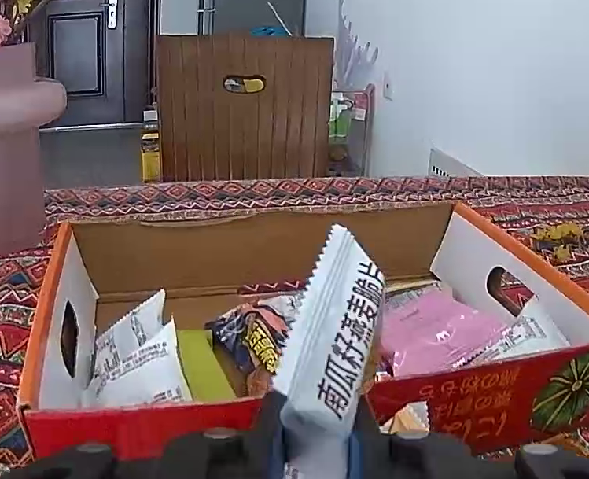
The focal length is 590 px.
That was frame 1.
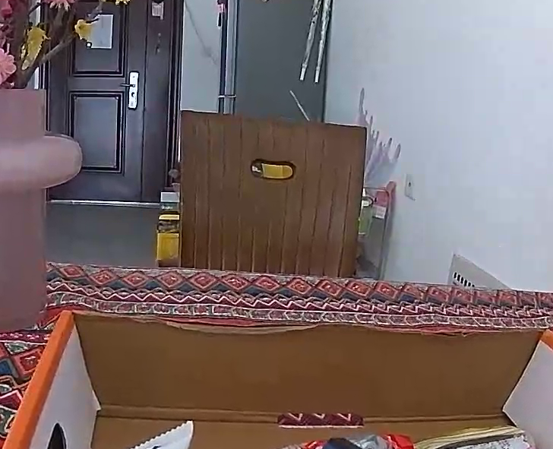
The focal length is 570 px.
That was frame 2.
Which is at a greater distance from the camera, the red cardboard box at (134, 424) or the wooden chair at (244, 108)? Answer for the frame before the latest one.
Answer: wooden chair
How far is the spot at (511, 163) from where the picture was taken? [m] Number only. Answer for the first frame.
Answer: 1.35
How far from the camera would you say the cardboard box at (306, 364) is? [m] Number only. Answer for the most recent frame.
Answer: 0.34
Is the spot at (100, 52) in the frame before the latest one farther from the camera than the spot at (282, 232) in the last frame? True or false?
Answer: true
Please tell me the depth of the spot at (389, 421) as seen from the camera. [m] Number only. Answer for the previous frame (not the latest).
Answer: 0.26
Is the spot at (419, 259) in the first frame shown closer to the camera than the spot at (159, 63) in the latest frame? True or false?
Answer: true
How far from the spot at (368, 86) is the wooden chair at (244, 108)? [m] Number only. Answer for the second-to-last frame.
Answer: 1.07
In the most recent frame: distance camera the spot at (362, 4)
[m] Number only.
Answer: 2.48
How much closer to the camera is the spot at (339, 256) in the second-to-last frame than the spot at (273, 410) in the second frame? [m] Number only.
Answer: 0.20
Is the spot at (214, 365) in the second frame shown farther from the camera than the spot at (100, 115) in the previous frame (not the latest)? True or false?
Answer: false
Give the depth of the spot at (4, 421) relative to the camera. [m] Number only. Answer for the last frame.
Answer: 0.30
